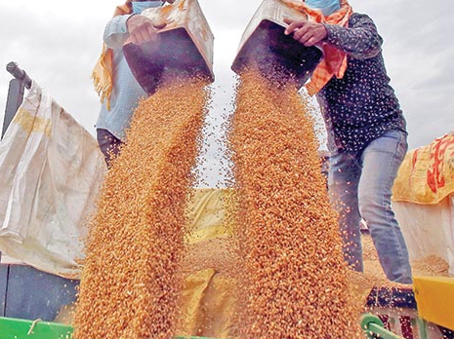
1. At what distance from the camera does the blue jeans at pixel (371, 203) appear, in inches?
95.0 inches.
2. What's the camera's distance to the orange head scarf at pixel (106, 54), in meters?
2.763 meters.
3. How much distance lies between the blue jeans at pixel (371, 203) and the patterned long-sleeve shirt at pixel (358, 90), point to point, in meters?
0.592 meters.
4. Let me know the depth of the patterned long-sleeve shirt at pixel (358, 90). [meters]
2.565 meters.
